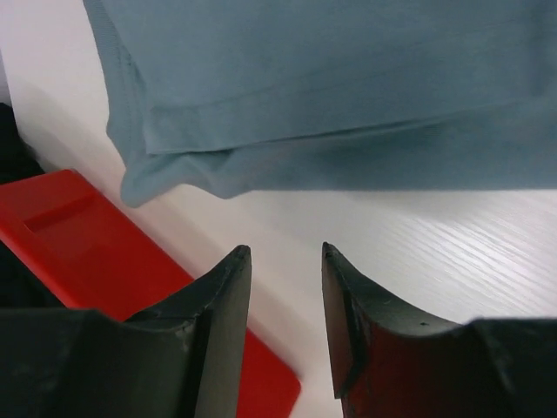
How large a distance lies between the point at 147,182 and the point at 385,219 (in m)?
0.168

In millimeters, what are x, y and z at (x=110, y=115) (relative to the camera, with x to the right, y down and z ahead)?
(-120, -65, 234)

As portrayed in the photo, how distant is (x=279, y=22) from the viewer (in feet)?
0.481

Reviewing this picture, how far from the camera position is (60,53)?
0.235m

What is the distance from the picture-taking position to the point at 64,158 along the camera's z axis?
28.9 cm

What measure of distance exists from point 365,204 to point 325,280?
0.054m

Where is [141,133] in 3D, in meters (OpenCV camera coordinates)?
(-0.094, -0.050, 0.225)

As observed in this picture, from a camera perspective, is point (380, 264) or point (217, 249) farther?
point (217, 249)

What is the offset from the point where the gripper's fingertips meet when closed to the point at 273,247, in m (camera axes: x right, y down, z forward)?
(-0.007, 0.004, 0.058)

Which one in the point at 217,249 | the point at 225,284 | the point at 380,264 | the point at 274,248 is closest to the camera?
the point at 225,284

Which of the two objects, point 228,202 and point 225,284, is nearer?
point 225,284

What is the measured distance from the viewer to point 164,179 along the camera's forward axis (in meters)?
0.232

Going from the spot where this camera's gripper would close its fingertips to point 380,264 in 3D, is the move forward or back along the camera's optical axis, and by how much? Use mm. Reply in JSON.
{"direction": "forward", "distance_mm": 24}

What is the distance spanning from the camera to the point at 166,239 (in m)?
0.261

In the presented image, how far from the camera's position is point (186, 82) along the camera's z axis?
0.612 ft

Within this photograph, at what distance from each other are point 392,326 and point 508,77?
0.328 ft

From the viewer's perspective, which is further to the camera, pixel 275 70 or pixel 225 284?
pixel 275 70

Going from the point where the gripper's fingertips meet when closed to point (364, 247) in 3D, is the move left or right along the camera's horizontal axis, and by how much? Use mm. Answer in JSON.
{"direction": "right", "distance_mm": 41}

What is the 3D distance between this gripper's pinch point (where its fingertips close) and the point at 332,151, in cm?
5.2

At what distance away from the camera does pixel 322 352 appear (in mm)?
226

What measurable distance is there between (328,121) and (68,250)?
0.638ft

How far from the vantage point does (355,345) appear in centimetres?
7.2

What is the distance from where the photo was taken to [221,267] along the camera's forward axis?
11.3cm

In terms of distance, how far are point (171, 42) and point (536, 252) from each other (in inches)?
7.80

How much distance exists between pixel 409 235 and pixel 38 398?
0.152 meters

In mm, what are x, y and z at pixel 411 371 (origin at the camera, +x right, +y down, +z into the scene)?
(19, 23, 49)

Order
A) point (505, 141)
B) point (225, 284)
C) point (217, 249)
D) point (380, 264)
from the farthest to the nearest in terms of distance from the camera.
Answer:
point (217, 249)
point (380, 264)
point (505, 141)
point (225, 284)
